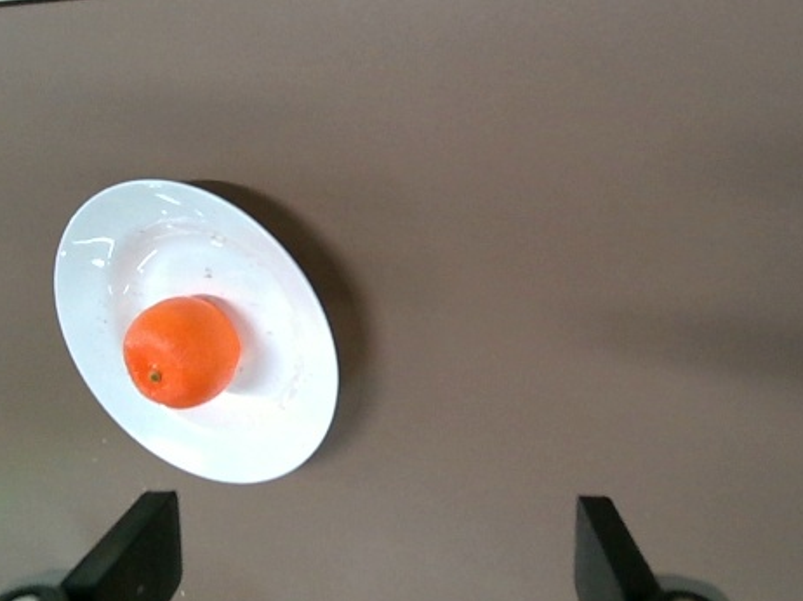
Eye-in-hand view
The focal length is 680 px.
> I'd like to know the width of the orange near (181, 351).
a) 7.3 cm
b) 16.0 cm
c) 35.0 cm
a
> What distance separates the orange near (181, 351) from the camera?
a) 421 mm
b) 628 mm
a
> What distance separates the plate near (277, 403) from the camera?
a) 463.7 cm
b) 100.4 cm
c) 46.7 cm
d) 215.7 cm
c
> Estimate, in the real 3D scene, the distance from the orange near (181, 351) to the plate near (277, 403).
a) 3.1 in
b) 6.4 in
a
